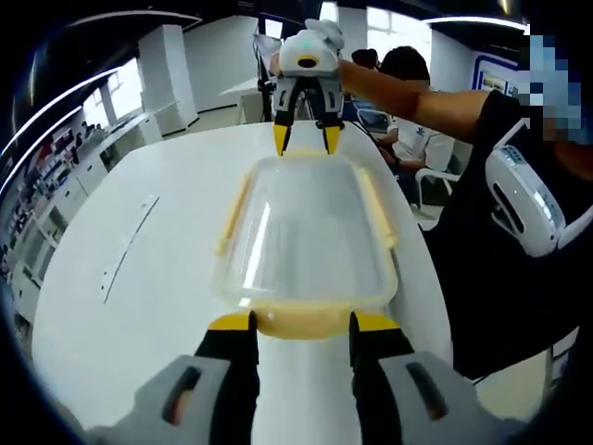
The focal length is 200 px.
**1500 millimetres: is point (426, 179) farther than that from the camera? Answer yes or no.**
No.

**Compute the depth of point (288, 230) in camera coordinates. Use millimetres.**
263 millimetres from the camera.

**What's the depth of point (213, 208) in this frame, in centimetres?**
About 35.2 centimetres.

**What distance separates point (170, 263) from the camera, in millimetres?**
Depth: 265 millimetres.

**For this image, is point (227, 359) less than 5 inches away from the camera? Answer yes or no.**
Yes.

